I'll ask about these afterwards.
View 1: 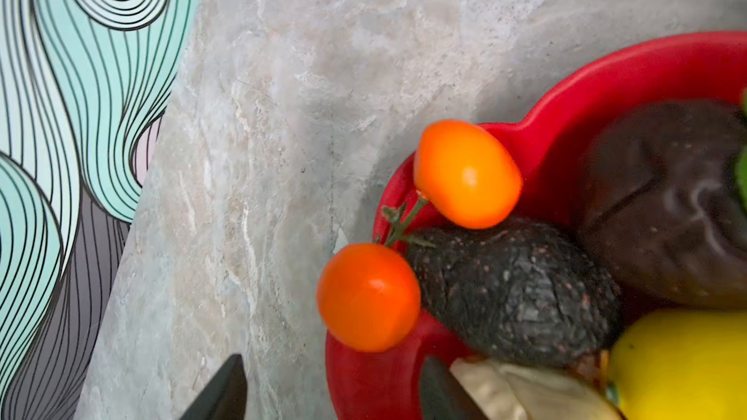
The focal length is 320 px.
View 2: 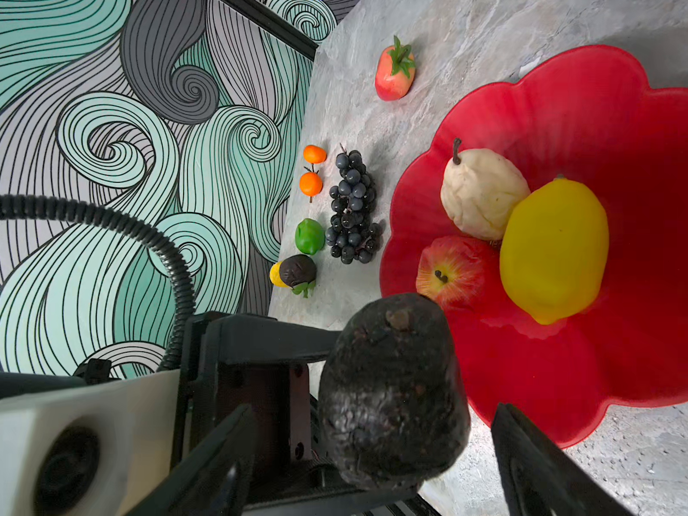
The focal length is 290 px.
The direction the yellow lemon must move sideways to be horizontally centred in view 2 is left.
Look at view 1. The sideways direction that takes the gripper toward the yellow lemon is right.
